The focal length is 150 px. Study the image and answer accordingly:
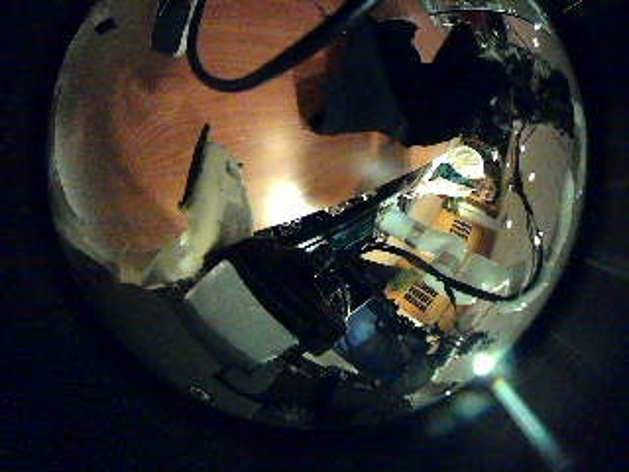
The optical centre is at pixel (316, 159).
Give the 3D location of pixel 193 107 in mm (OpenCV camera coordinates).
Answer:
(-130, -55, 123)

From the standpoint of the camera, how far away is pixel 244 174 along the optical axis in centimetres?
17.2

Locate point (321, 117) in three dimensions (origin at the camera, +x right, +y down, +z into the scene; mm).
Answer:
(7, -60, 208)

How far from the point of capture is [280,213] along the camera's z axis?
8.41 inches

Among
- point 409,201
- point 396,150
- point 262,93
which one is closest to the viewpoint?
point 262,93

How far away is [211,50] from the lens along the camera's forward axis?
0.11m

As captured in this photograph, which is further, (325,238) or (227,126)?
(325,238)

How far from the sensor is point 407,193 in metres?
0.97

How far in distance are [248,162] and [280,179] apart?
1.96 inches

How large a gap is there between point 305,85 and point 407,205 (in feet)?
4.27

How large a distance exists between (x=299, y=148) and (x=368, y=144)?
0.14m

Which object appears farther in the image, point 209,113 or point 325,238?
point 325,238

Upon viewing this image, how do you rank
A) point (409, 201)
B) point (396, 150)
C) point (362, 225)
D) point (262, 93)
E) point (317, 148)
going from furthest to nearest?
point (409, 201) > point (362, 225) > point (396, 150) > point (317, 148) > point (262, 93)

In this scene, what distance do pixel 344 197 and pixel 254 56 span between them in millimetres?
270

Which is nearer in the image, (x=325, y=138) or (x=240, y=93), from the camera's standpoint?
(x=240, y=93)

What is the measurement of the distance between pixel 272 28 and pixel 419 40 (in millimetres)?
442

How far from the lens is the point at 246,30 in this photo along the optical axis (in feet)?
0.41

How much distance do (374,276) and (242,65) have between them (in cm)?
60.9

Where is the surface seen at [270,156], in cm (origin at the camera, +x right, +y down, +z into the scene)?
(-5.9, -0.4, 18.4)

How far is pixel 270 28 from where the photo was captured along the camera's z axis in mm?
137

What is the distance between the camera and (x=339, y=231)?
0.39 metres

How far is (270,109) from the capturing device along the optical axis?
169mm

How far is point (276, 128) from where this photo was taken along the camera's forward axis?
0.588ft
